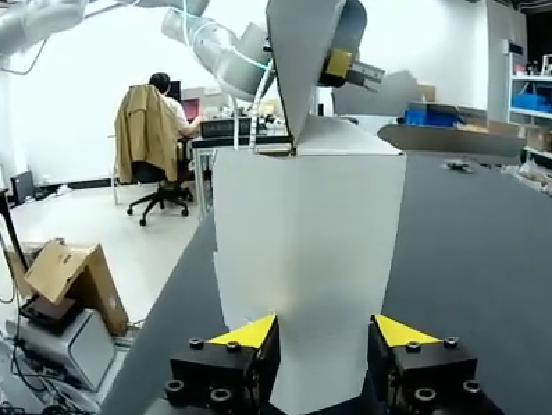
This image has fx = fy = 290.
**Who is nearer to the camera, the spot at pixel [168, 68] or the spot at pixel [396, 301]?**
The spot at pixel [396, 301] is nearer.

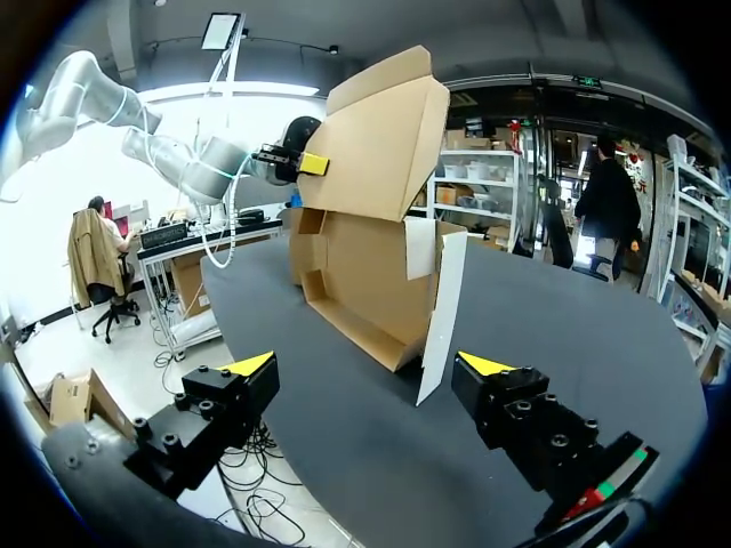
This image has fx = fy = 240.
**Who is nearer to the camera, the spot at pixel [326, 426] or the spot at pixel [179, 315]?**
The spot at pixel [326, 426] is nearer.

